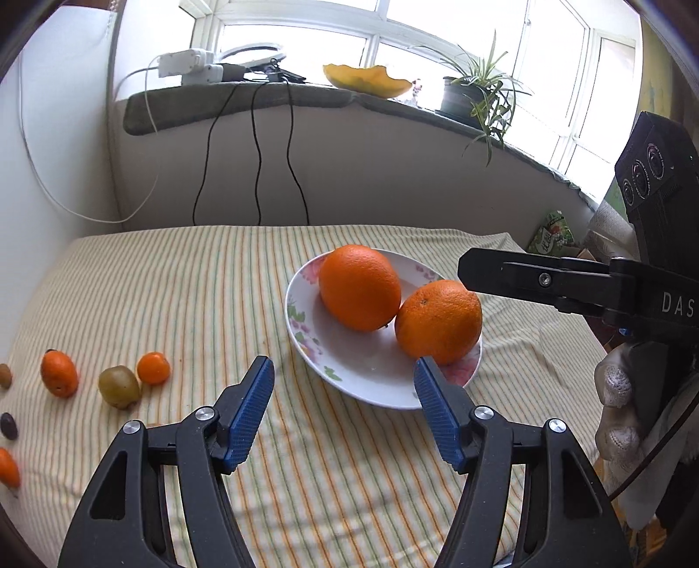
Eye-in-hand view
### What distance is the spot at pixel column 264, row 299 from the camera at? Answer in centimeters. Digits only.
25.3

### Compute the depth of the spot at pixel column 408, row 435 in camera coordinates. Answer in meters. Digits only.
0.173

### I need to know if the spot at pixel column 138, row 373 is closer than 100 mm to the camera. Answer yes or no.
No

